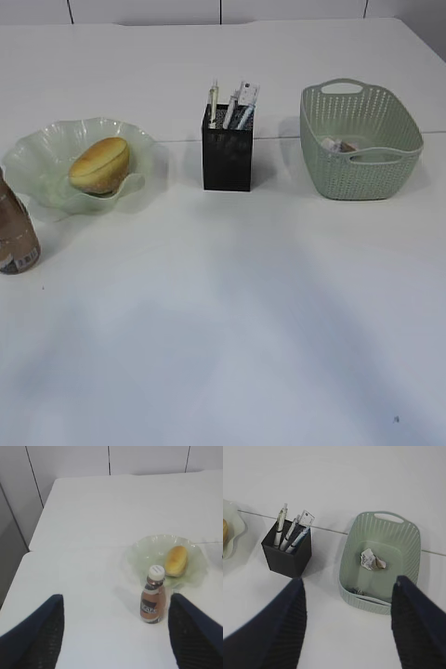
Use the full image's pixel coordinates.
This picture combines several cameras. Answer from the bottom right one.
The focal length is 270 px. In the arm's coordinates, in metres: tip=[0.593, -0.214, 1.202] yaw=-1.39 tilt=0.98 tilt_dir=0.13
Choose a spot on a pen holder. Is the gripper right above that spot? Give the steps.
Pen holder: pixel (287, 550)
Where the gripper would land: (329, 666)
Error right in the image ≈ -0.092 m
Error up in the image ≈ 0.207 m
Image right, in the arm's axes = (cos(yaw), sin(yaw)) = (cos(-1.39), sin(-1.39)) = (0.180, -0.984)
Image up, in the arm's axes = (-sin(yaw), cos(yaw)) = (0.984, 0.180)
Move = error right * image right + error up * image up = -0.092 * (0.180, -0.984) + 0.207 * (0.984, 0.180) = (0.187, 0.128) m
Goal = tip + move = (0.593, -0.214) + (0.187, 0.128) = (0.780, -0.086) m
Distance to move = sqrt(0.187^2 + 0.128^2) = 0.227 m
Lined up (within 0.02 m)? 0.227 >= 0.02, so no
